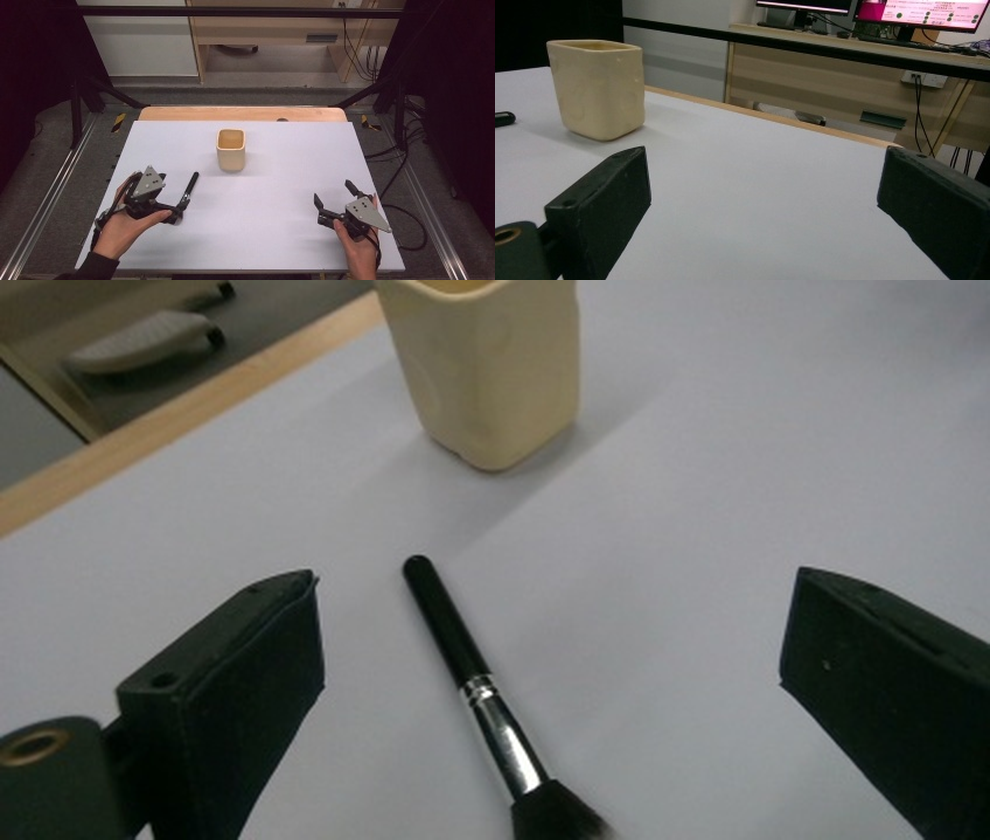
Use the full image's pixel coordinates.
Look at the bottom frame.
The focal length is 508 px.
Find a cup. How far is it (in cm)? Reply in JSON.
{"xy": [486, 370], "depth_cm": 24.3}
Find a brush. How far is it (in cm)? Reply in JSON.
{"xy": [467, 658], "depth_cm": 22.1}
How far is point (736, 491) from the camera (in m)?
0.269
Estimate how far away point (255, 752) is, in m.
0.073
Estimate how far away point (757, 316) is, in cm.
35.4
